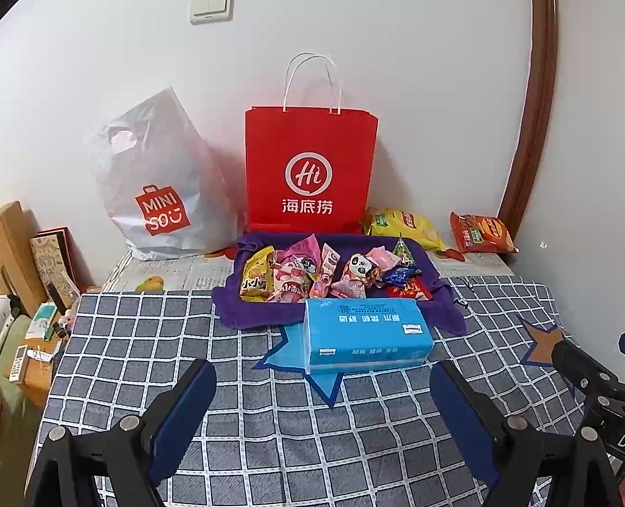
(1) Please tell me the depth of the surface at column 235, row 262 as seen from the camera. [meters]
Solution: 0.488 meters
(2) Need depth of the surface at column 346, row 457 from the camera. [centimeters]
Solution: 24.3 centimeters
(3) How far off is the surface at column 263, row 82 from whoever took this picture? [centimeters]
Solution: 51.6 centimeters
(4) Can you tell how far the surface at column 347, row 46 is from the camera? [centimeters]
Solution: 48.9 centimeters
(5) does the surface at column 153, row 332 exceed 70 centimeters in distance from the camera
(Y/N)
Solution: N
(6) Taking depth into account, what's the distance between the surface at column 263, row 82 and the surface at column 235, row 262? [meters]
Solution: 0.370 meters
